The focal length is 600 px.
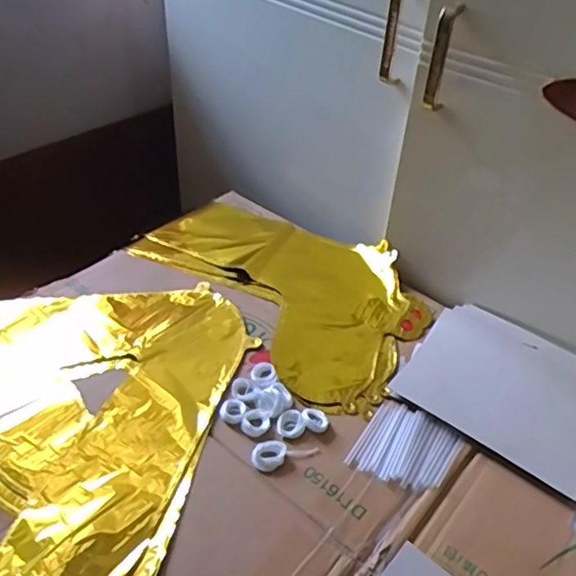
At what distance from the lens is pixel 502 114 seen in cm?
63.0

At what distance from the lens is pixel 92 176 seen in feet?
4.057

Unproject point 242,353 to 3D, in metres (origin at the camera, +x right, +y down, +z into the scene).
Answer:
(-0.050, 0.071, 0.653)

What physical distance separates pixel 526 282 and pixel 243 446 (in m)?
0.386

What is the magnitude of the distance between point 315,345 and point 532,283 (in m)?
0.268

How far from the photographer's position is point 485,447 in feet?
1.892

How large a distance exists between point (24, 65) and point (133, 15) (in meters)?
0.258

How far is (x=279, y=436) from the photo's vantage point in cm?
57.1

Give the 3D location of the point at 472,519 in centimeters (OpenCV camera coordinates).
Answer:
(16.1, 20.2, 52.0)

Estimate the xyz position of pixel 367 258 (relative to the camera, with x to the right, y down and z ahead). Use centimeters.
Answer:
(10.3, -3.8, 77.1)

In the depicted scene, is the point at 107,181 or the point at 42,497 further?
the point at 107,181

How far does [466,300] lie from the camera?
2.418 feet

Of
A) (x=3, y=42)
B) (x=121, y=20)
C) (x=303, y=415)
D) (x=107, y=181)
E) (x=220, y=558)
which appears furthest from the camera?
(x=107, y=181)

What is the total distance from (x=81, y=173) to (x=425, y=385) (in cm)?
88.3

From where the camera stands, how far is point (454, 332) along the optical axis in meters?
0.690

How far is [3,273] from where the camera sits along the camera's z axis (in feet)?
4.032

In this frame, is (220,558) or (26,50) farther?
(26,50)

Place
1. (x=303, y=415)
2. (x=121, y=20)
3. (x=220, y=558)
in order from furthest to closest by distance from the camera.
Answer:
(x=121, y=20) → (x=303, y=415) → (x=220, y=558)

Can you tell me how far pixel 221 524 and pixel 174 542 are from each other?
1.57 inches

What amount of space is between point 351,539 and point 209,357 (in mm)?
239

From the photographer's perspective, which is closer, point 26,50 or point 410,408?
point 410,408

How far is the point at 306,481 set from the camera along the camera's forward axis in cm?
54.0

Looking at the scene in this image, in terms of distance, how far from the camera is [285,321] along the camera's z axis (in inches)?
27.24
